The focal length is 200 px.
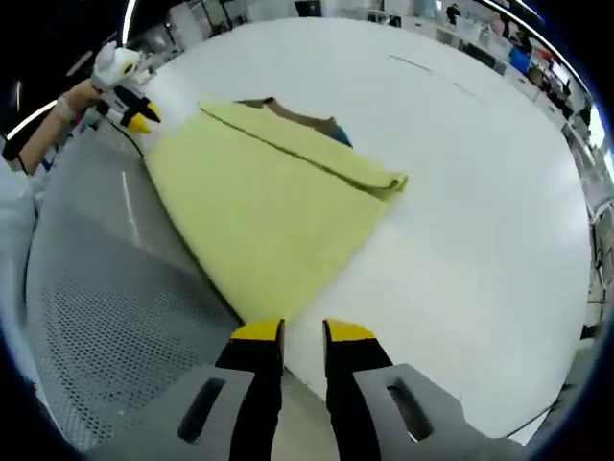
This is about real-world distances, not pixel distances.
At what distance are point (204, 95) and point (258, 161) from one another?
30.6 cm

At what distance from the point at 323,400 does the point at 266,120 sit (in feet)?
1.020

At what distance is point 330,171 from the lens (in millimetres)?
190

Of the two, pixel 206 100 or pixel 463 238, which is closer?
pixel 463 238

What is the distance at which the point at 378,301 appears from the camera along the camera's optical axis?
142mm

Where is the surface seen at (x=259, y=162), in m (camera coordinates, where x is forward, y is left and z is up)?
(0.208, 0.047, 0.074)

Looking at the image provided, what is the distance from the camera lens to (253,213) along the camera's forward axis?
7.16 inches

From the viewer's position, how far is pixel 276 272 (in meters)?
0.157

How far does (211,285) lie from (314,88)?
1.032ft

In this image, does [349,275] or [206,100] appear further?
[206,100]

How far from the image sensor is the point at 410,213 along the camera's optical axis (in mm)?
166

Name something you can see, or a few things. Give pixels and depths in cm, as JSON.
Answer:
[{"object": "folded strip", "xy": [317, 154], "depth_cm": 20.0}, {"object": "template", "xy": [302, 120], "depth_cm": 23.4}]

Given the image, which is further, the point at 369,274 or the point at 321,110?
the point at 321,110

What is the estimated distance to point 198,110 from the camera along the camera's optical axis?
0.992 feet

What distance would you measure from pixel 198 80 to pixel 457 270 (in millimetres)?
698

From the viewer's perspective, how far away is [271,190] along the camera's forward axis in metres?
0.190

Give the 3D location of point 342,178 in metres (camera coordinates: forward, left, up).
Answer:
(0.185, -0.036, 0.050)

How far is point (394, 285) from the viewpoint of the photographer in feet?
0.475
